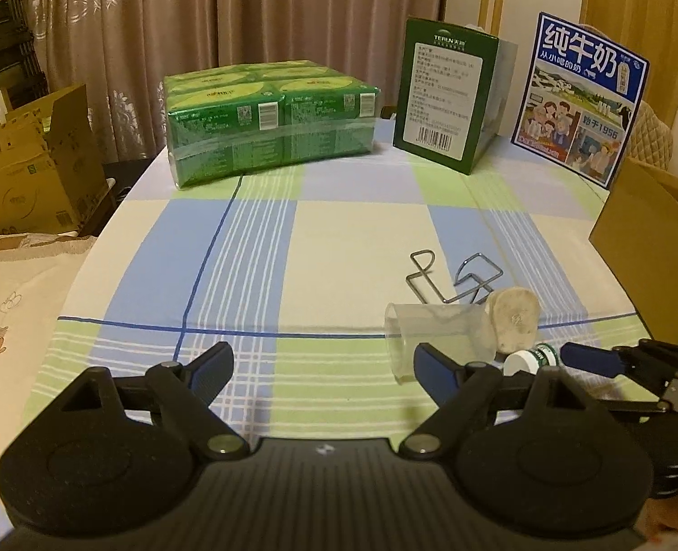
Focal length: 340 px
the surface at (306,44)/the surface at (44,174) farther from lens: The surface at (306,44).
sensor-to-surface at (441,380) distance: 0.11 meters.
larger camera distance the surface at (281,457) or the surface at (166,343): The surface at (166,343).
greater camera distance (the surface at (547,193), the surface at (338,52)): The surface at (338,52).
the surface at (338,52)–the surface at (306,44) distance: 0.13 meters.
